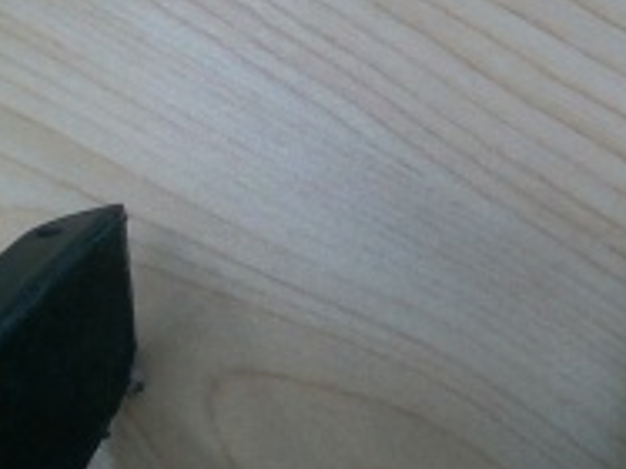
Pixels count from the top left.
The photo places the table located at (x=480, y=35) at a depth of 13 cm.
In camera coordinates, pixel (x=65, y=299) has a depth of 8 cm.
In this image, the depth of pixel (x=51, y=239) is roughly 8 cm.
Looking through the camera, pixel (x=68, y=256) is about 8 cm away.
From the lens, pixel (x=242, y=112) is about 12 cm away.
